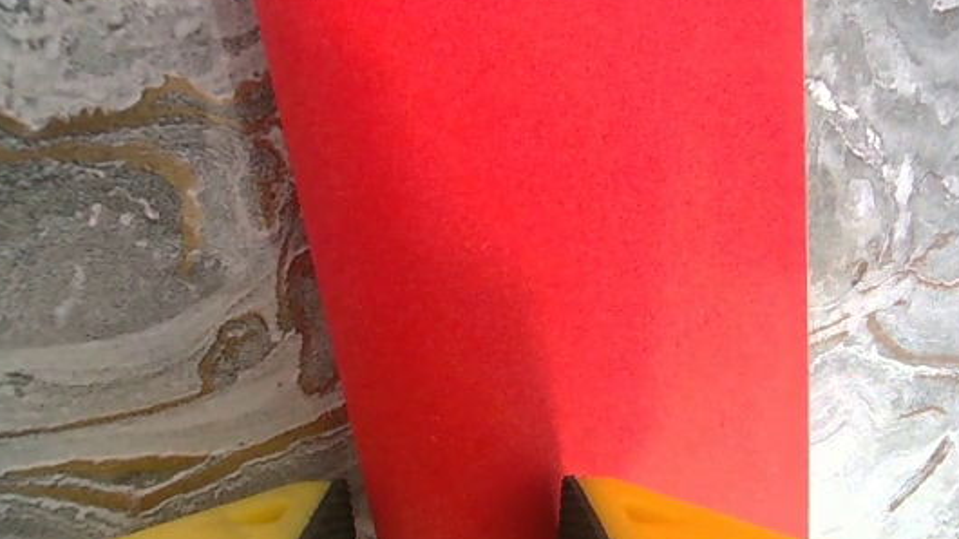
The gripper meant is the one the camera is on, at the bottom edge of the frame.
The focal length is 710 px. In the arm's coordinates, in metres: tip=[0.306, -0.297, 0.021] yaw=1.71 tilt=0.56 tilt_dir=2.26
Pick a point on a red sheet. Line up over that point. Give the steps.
Red sheet: at (532, 22)
Spot straight below the gripper: (453, 515)
Error right in the picture ≈ 0.011 m
Error up in the picture ≈ 0.063 m
Picture right, in the arm's axes = (cos(yaw), sin(yaw)) = (cos(1.71), sin(1.71)) = (-0.139, 0.990)
Picture up, in the arm's axes = (-sin(yaw), cos(yaw)) = (-0.990, -0.139)
Move = error right * picture right + error up * picture up = 0.011 * (-0.139, 0.990) + 0.063 * (-0.990, -0.139) = (-0.064, 0.002) m
Goal = tip + move = (0.306, -0.297) + (-0.064, 0.002) = (0.242, -0.295) m
Distance to move = sqrt((-0.064)^2 + 0.002^2) = 0.064 m
Lined up before the move (within 0.02 m)? 0.064 >= 0.02, so no
